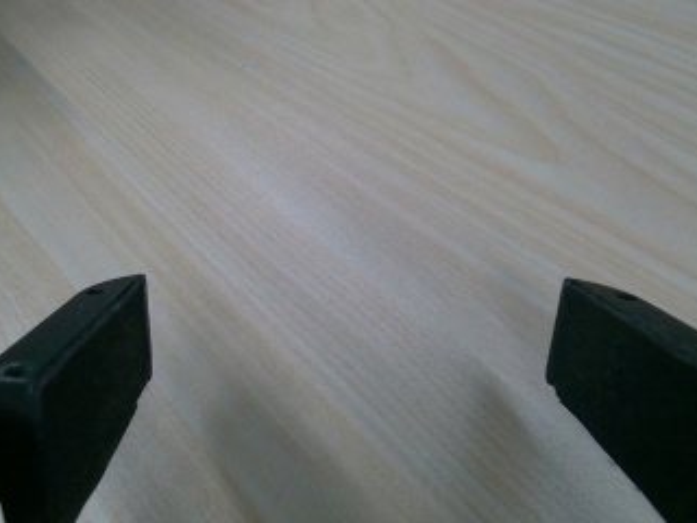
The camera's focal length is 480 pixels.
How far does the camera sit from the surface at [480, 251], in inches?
About 5in from the camera.
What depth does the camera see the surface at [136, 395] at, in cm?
Depth: 8cm.
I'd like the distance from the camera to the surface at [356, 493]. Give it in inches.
About 4in.
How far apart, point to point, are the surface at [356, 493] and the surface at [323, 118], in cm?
My estimate is 11cm.
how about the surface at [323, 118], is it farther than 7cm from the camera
Yes.
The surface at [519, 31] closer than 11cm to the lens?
No.
